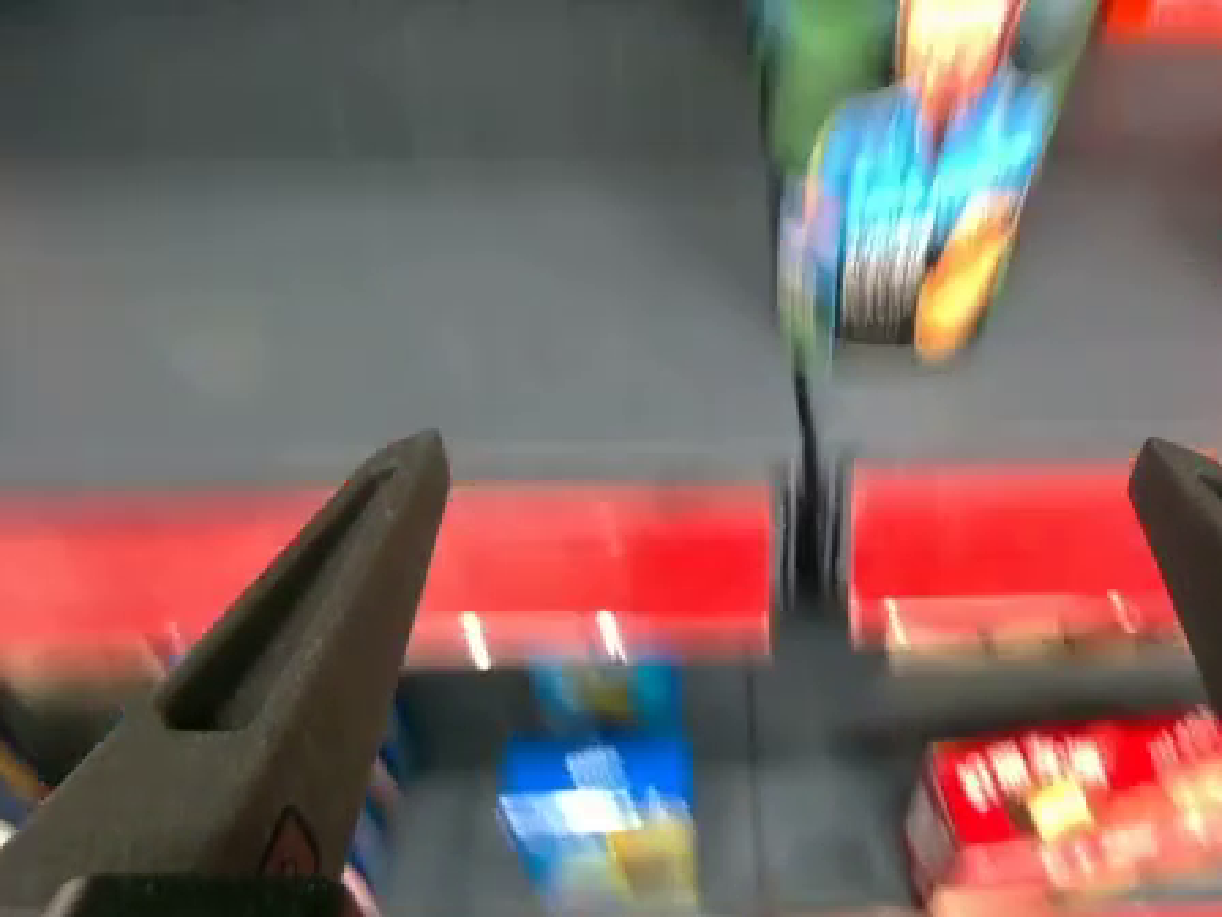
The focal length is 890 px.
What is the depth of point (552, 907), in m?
0.53
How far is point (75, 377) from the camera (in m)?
0.24
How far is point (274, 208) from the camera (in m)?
0.30
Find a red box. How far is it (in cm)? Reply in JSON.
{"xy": [1067, 814], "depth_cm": 45.4}
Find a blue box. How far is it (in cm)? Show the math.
Pixel: (593, 792)
Edges: (505, 824), (691, 824)
Size in the image = 691 - 505 = 186 px
True size ≈ 9.3 cm
Distance from the camera = focal length · true size / size in the image = 890 · 9.3 / 186 = 44.5 cm
